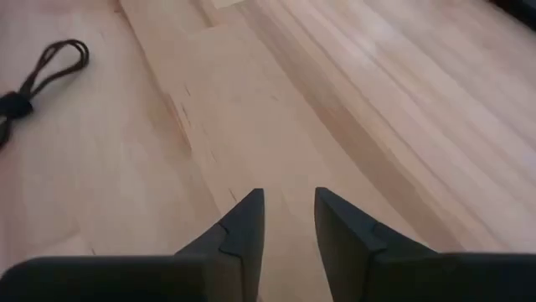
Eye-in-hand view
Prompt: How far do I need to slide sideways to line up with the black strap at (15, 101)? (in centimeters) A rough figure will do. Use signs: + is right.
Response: -22

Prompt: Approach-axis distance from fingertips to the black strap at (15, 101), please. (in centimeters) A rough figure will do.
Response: 13

